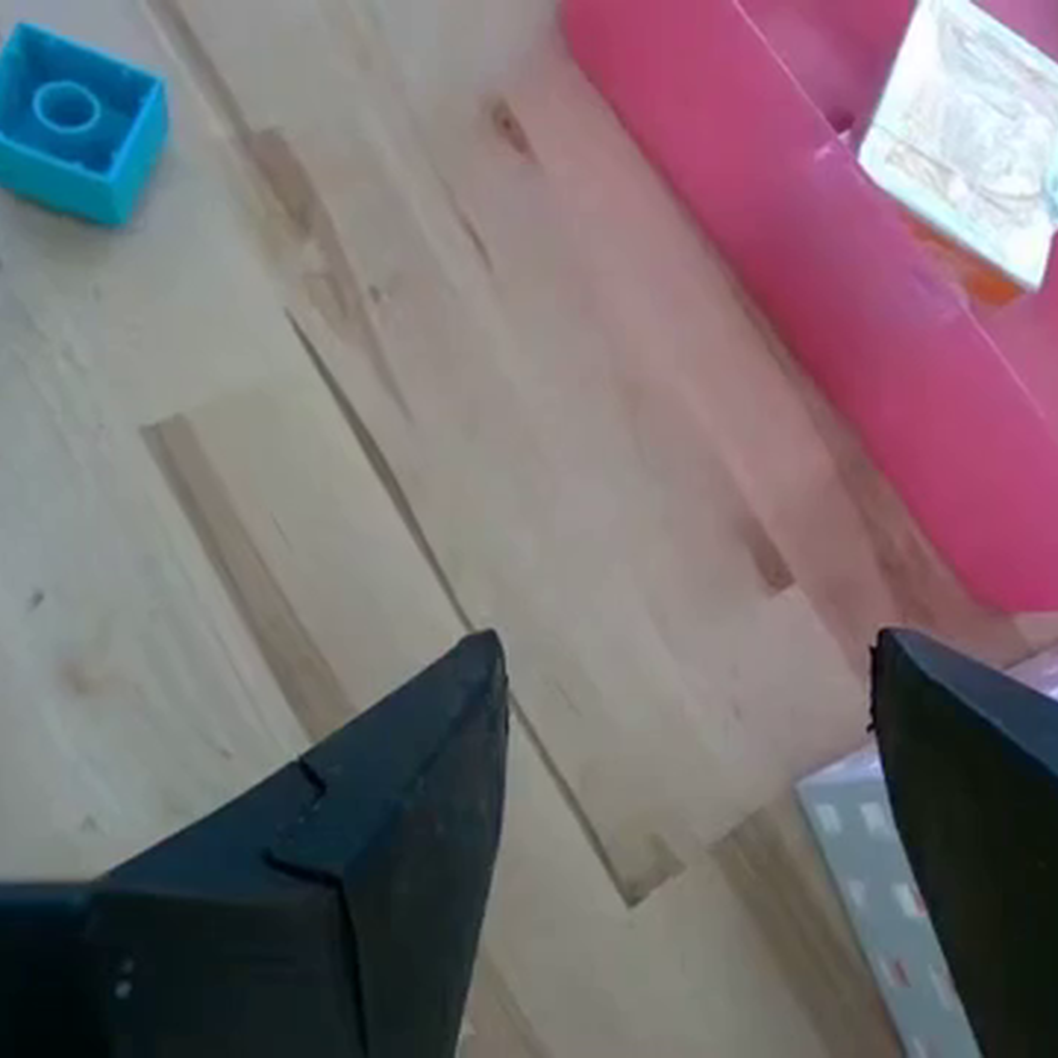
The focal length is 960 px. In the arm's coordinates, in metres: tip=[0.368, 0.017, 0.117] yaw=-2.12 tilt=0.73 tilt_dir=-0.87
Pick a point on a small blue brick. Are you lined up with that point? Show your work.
Small blue brick: at (69, 113)
Going straight down, the gripper lands at: (515, 770)
Offset right in the image: about -0.114 m
Offset up in the image: about 0.141 m
Image right, in the arm's axes = (cos(yaw), sin(yaw)) = (cos(-2.12), sin(-2.12)) = (-0.522, -0.853)
Image up, in the arm's axes = (-sin(yaw), cos(yaw)) = (0.853, -0.522)
Move = offset right * image right + offset up * image up = -0.114 * (-0.522, -0.853) + 0.141 * (0.853, -0.522) = (0.180, 0.024) m
New position = tip + move = (0.368, 0.017) + (0.180, 0.024) = (0.548, 0.041) m
Distance to move = sqrt(0.180^2 + 0.024^2) = 0.182 m
Lined up (within 0.02 m)? 0.182 >= 0.02, so no
